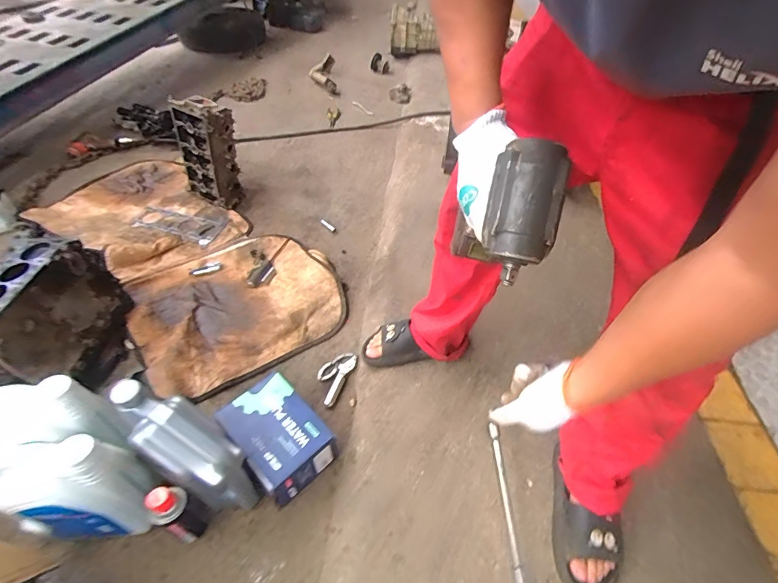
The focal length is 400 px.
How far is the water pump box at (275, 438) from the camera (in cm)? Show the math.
Opposite edges: (248, 389), (312, 480)
True span ≈ 24.3 cm
Span in pixels = √((312 - 248)² + (480 - 389)²) = 111 px
Distance = focal length · true span / span in pixels = 400 · 24.3 / 111 = 87.6 cm
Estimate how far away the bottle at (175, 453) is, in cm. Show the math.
Opposite edges: (114, 384), (256, 505)
True span ≈ 35.4 cm
Span in pixels = √((256 - 114)² + (505 - 384)²) = 187 px
Distance = focal length · true span / span in pixels = 400 · 35.4 / 187 = 75.7 cm
